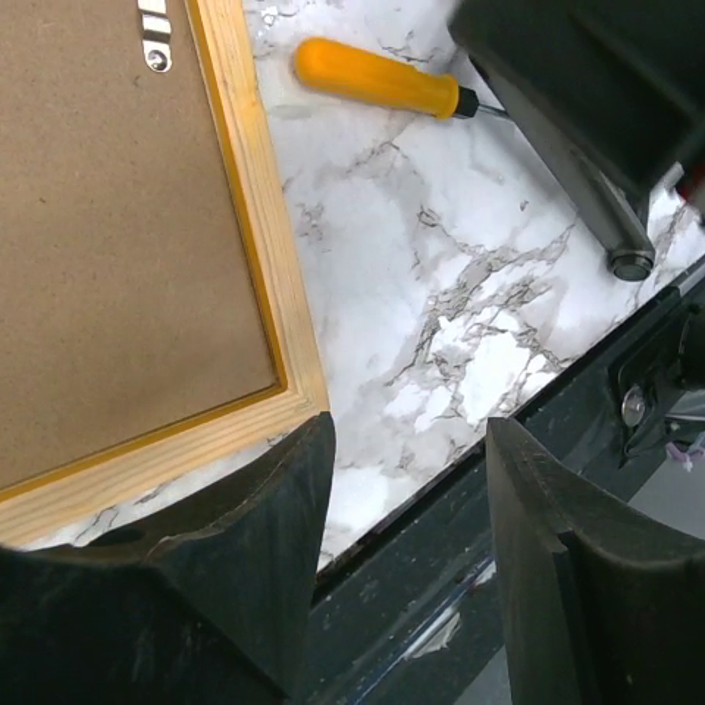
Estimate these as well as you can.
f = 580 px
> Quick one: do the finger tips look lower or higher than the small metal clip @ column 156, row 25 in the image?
Lower
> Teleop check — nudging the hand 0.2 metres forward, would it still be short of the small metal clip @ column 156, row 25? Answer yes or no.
No
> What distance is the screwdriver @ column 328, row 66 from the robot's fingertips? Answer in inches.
About 5.7 inches
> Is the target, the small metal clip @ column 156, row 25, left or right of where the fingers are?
Left
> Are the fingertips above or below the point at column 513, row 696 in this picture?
Above
